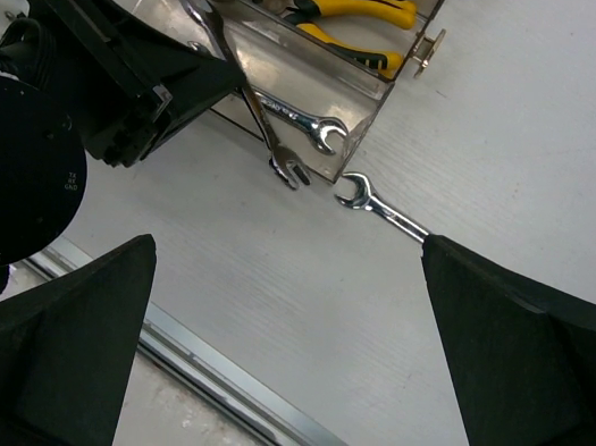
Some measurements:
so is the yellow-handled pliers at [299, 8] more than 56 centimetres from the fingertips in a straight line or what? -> No
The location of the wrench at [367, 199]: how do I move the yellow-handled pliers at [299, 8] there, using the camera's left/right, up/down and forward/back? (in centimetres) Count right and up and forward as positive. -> (5.4, -14.7, 1.2)
